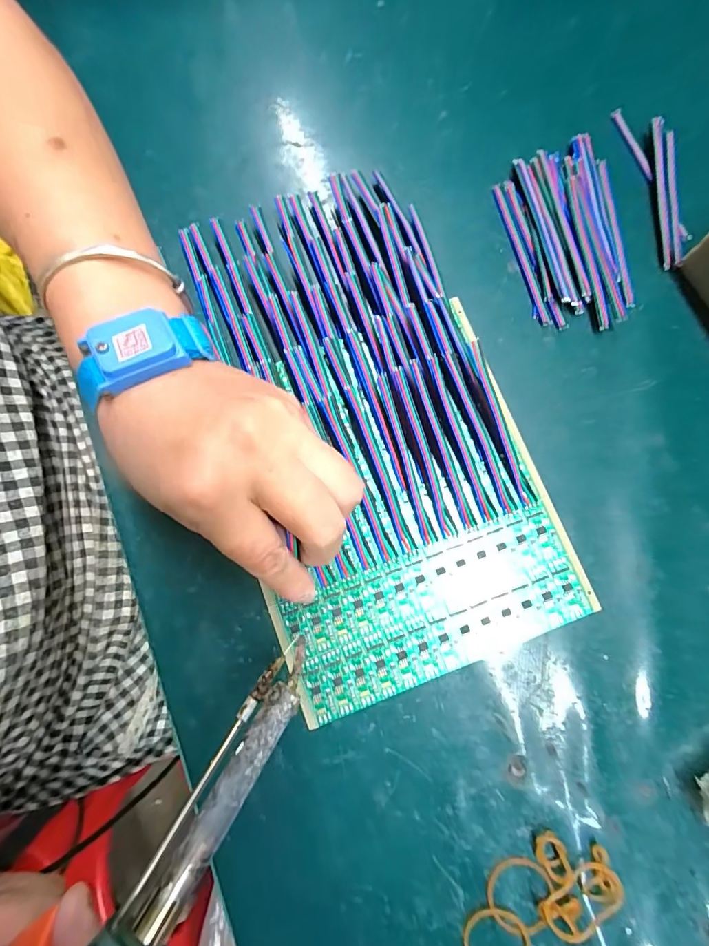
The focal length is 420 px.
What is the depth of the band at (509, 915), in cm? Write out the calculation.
Edge pixels: (525, 856), (525, 944)
Physical size ≈ 4.2 cm
Size in pixels = 944 - 856 = 88 px
Distance = focal length * physical size / size in pixels = 420 * 4.2 / 88 = 20.0 cm
